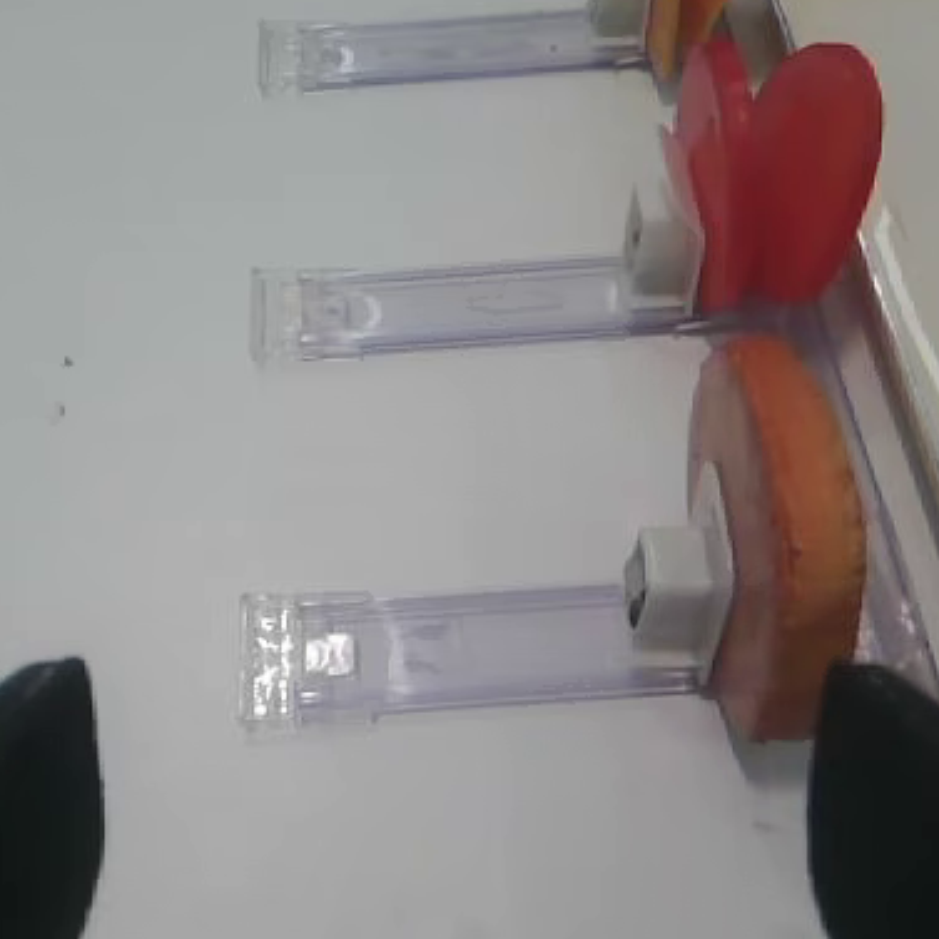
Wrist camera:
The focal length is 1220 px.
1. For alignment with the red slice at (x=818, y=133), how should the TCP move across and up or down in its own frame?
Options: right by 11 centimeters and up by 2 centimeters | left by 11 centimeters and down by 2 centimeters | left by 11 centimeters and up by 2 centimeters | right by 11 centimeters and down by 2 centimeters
right by 11 centimeters and up by 2 centimeters
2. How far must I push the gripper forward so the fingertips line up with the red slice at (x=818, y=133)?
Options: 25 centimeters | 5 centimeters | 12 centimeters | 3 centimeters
25 centimeters
